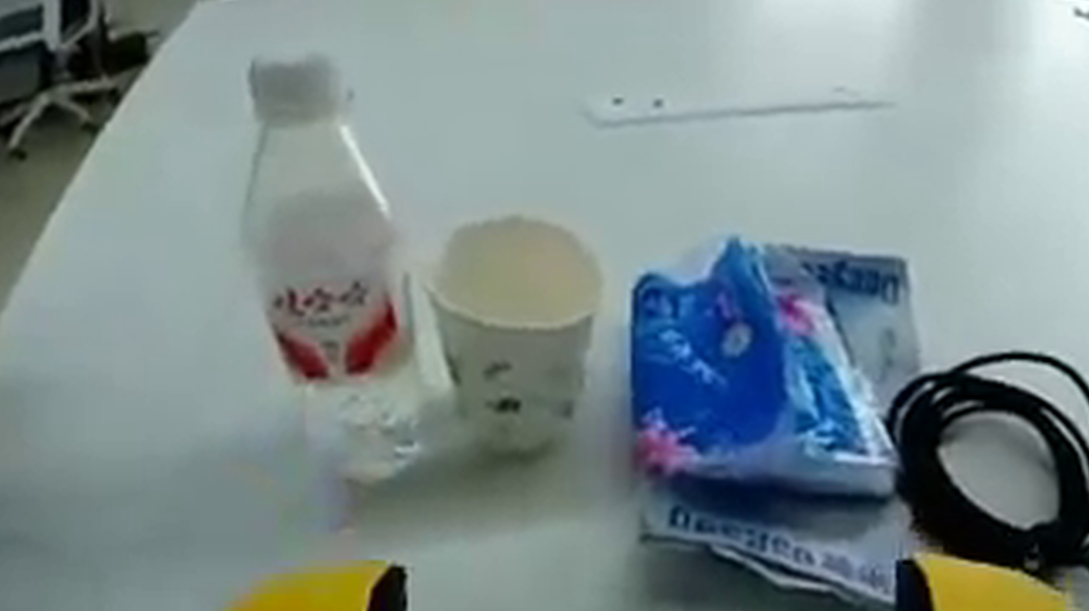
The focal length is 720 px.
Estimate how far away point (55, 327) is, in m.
0.308
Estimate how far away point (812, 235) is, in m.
0.448
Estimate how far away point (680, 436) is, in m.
0.273
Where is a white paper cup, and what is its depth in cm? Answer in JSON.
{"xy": [513, 286], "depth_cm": 28.5}
